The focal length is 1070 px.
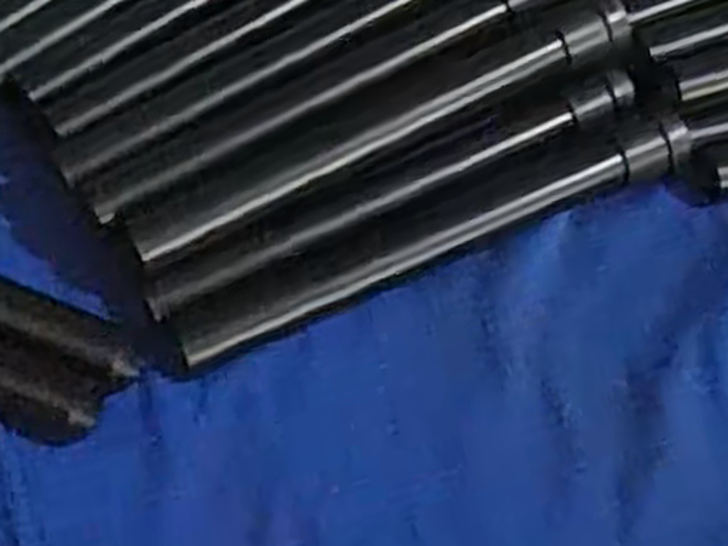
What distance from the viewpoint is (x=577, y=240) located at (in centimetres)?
47.9

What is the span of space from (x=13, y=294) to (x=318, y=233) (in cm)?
12.8

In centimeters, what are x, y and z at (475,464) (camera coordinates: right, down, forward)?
(4.4, 7.4, 42.4)

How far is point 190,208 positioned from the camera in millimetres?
450

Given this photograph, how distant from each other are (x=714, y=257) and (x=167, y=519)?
25.6 centimetres

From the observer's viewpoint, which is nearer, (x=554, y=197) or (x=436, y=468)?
(x=436, y=468)

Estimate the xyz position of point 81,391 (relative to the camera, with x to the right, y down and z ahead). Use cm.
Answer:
(-11.1, 4.6, 43.4)

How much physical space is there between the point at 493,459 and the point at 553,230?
113mm

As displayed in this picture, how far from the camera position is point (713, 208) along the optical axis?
48.2cm

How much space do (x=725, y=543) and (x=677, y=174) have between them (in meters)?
0.171

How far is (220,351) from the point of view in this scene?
0.438 metres

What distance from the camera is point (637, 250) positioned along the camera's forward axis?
1.556ft

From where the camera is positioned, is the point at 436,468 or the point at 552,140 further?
the point at 552,140

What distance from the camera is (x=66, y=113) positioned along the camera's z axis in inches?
18.98

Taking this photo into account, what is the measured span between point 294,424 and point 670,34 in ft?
0.844

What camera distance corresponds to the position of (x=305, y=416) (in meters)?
0.435

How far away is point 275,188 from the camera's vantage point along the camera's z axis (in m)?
0.456

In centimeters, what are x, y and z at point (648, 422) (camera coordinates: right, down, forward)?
(11.4, 5.9, 43.1)

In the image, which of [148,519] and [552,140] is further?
[552,140]

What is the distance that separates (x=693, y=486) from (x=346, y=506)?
0.132 m

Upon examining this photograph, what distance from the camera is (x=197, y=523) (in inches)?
16.32
